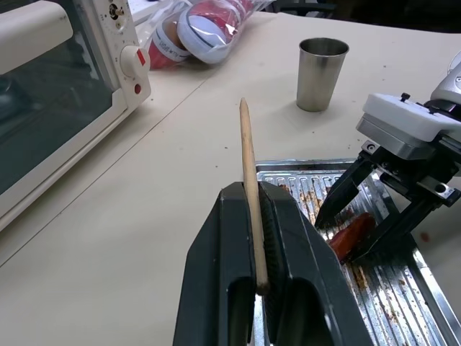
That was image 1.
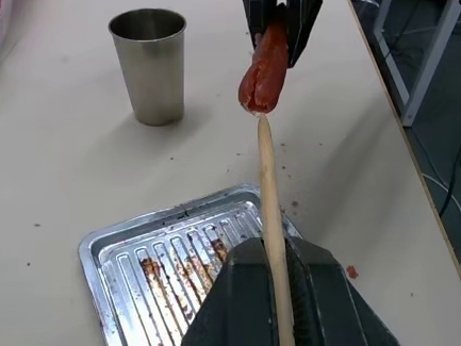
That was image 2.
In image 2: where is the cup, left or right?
left
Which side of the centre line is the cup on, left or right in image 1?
right
